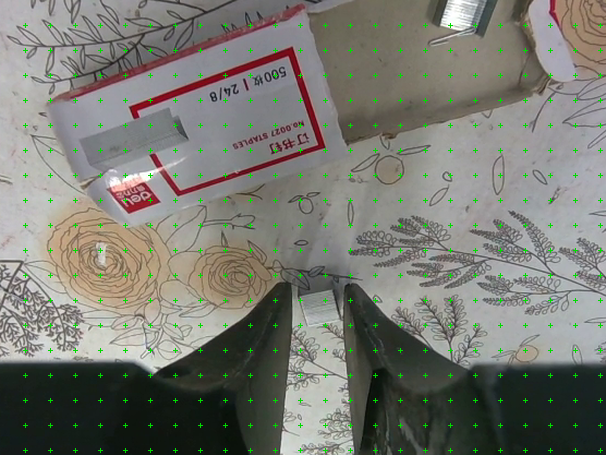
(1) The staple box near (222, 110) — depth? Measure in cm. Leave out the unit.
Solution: 10.5
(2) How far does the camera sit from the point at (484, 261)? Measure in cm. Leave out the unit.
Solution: 14.7
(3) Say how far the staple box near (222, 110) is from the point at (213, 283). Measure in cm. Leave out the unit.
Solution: 6.7
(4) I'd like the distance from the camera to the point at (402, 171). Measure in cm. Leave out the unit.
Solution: 13.2
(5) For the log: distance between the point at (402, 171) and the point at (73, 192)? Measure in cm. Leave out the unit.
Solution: 10.3
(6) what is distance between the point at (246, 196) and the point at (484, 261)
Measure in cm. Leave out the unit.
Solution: 8.5
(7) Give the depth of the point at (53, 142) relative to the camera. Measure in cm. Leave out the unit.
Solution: 12.8
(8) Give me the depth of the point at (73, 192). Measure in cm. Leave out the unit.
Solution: 13.5
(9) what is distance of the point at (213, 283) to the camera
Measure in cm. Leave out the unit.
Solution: 15.0
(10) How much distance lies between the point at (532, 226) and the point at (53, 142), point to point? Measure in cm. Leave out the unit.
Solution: 15.3
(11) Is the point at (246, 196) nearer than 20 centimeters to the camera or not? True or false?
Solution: True.
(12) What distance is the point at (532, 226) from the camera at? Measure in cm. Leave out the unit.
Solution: 14.0
